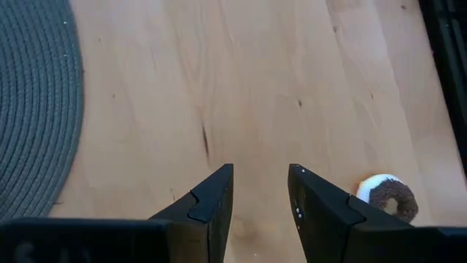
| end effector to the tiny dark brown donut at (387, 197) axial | 7.1 cm |
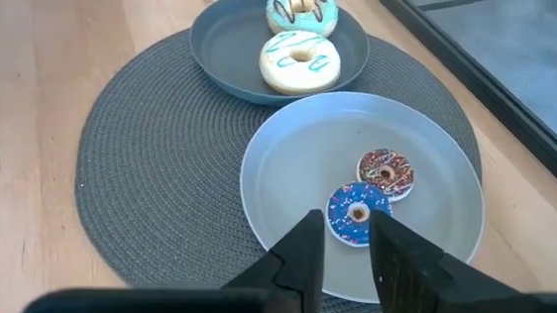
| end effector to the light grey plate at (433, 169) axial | 17.9 cm |
